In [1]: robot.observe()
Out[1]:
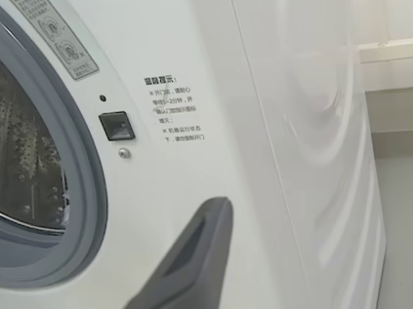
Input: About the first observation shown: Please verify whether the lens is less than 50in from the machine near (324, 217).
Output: yes
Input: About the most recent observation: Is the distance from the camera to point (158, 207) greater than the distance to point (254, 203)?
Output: yes
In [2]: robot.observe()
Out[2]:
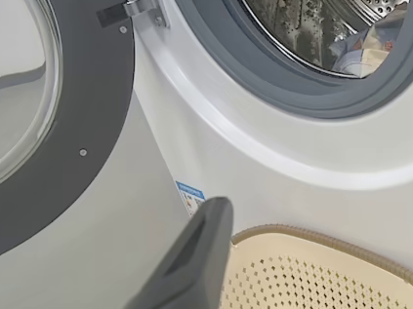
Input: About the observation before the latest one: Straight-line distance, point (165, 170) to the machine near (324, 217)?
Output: around 8.1in
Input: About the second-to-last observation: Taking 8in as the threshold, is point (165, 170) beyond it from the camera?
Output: yes
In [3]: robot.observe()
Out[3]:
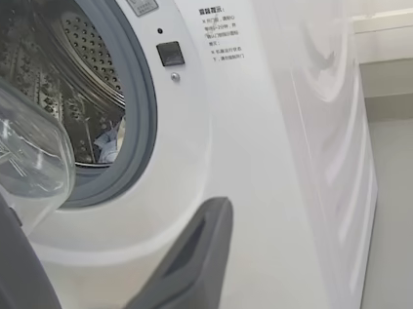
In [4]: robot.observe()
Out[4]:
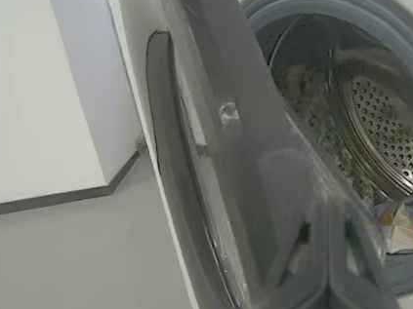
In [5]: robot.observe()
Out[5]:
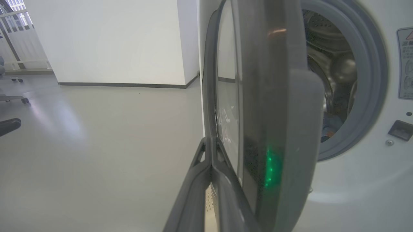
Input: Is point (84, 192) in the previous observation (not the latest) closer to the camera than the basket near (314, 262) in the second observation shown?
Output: no
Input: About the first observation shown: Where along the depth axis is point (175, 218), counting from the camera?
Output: around 14.6in
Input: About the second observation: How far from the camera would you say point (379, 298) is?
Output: around 21.2in
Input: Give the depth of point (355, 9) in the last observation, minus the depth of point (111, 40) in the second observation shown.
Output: -15.4in
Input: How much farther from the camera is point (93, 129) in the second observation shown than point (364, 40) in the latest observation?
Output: 15.6in
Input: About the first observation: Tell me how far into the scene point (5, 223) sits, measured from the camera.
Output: around 24.6in
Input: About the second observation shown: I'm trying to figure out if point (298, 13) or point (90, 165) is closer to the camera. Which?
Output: point (90, 165)
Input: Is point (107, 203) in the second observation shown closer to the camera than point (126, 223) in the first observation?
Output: no
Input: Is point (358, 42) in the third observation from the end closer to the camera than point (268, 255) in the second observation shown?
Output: no
